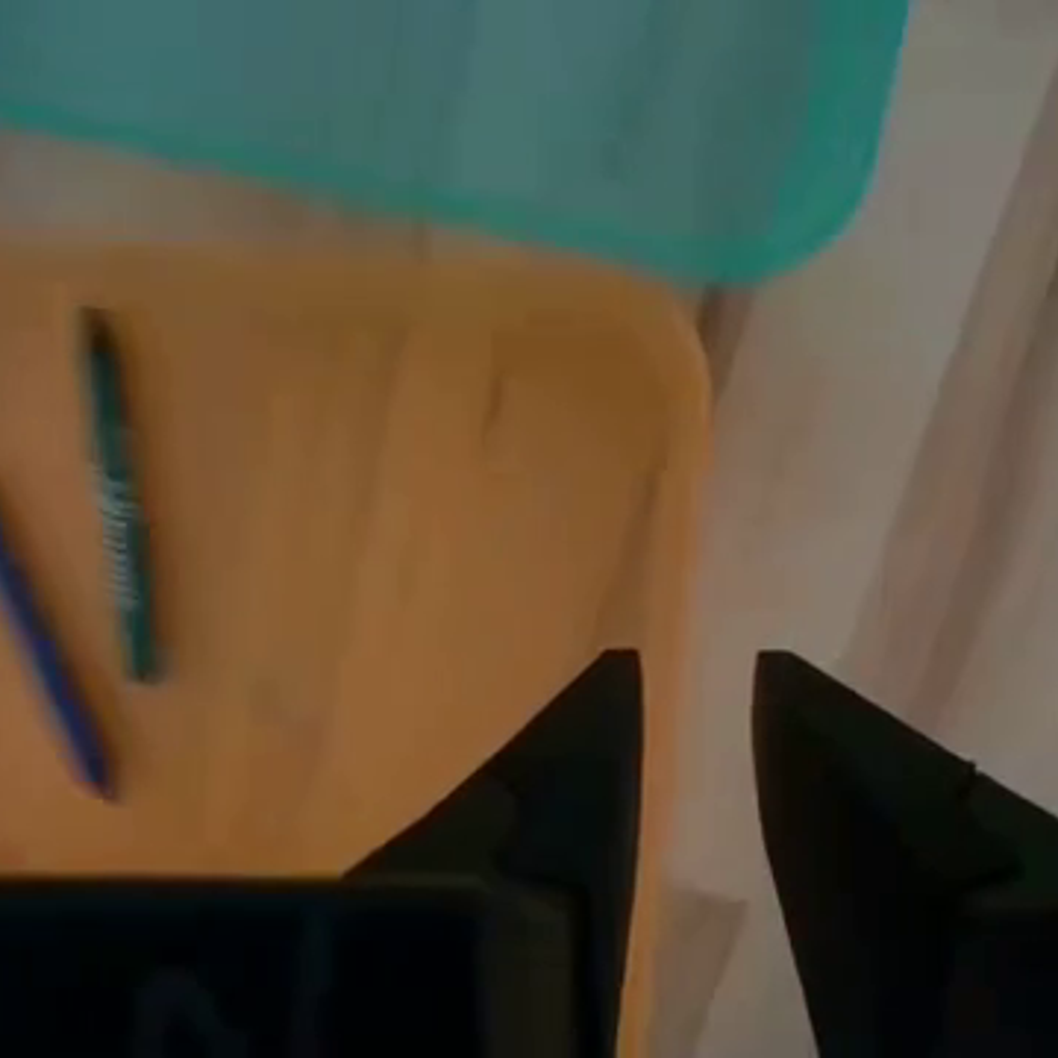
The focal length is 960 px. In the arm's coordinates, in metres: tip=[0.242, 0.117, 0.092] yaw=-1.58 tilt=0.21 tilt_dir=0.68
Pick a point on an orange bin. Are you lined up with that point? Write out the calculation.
Orange bin: at (386, 468)
Spot straight below the gripper: (736, 539)
Offset right in the image ≈ -0.077 m
Offset up in the image ≈ 0.016 m
Image right, in the arm's axes = (cos(yaw), sin(yaw)) = (cos(-1.58), sin(-1.58)) = (-0.009, -1.000)
Image up, in the arm's axes = (-sin(yaw), cos(yaw)) = (1.000, -0.009)
Move = offset right · image right + offset up · image up = -0.077 · (-0.009, -1.000) + 0.016 · (1.000, -0.009) = (0.017, 0.077) m
Target = tip + move = (0.242, 0.117) + (0.017, 0.077) = (0.259, 0.194) m
Length of the move = √(0.017² + 0.077²) = 0.079 m
Lined up (within 0.02 m)? 0.079 ≥ 0.02, so no
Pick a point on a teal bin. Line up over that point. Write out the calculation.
Teal bin: at (268, 86)
Spot straight below the gripper: (736, 539)
Offset right in the image ≈ -0.096 m
Offset up in the image ≈ 0.094 m
Image right, in the arm's axes = (cos(yaw), sin(yaw)) = (cos(-1.58), sin(-1.58)) = (-0.009, -1.000)
Image up, in the arm's axes = (-sin(yaw), cos(yaw)) = (1.000, -0.009)
Move = offset right · image right + offset up · image up = -0.096 · (-0.009, -1.000) + 0.094 · (1.000, -0.009) = (0.095, 0.095) m
Target = tip + move = (0.242, 0.117) + (0.095, 0.095) = (0.337, 0.212) m
Length of the move = √(0.095² + 0.095²) = 0.134 m
Already lined up (within 0.02 m)? 0.134 ≥ 0.02, so no
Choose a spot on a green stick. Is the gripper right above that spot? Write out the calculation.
Green stick: at (116, 542)
Spot straight below the gripper: (736, 539)
Offset right in the image ≈ -0.144 m
Offset up in the image ≈ -0.001 m
Image right, in the arm's axes = (cos(yaw), sin(yaw)) = (cos(-1.58), sin(-1.58)) = (-0.009, -1.000)
Image up, in the arm's axes = (-sin(yaw), cos(yaw)) = (1.000, -0.009)
Move = offset right · image right + offset up · image up = -0.144 · (-0.009, -1.000) + (-0.001) · (1.000, -0.009) = (0.000, 0.144) m
Target = tip + move = (0.242, 0.117) + (0.000, 0.144) = (0.242, 0.261) m
Length of the move = √(0.000² + 0.144²) = 0.144 m
Lined up (within 0.02 m)? 0.144 ≥ 0.02, so no
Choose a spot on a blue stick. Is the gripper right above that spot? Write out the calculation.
Blue stick: at (30, 636)
Spot straight below the gripper: (736, 539)
Offset right in the image ≈ -0.168 m
Offset up in the image ≈ -0.025 m
Image right, in the arm's axes = (cos(yaw), sin(yaw)) = (cos(-1.58), sin(-1.58)) = (-0.009, -1.000)
Image up, in the arm's axes = (-sin(yaw), cos(yaw)) = (1.000, -0.009)
Move = offset right · image right + offset up · image up = -0.168 · (-0.009, -1.000) + (-0.025) · (1.000, -0.009) = (-0.023, 0.168) m
Target = tip + move = (0.242, 0.117) + (-0.023, 0.168) = (0.219, 0.285) m
Length of the move = √((-0.023)² + 0.168²) = 0.170 m
Lined up (within 0.02 m)? 0.170 ≥ 0.02, so no
